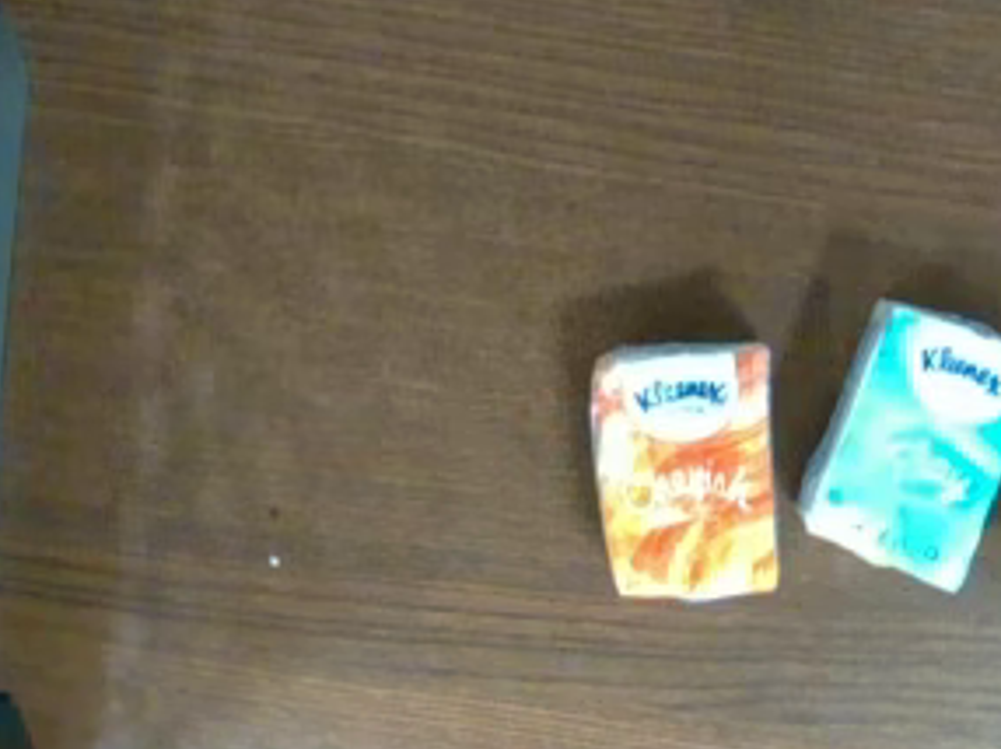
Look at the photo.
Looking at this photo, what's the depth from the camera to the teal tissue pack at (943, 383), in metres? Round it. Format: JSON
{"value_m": 0.34}
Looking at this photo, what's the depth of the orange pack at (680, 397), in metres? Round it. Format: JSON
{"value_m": 0.34}
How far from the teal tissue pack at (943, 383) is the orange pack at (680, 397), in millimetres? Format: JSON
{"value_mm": 78}
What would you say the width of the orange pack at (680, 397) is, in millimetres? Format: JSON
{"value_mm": 52}
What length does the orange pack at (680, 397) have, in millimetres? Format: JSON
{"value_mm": 77}
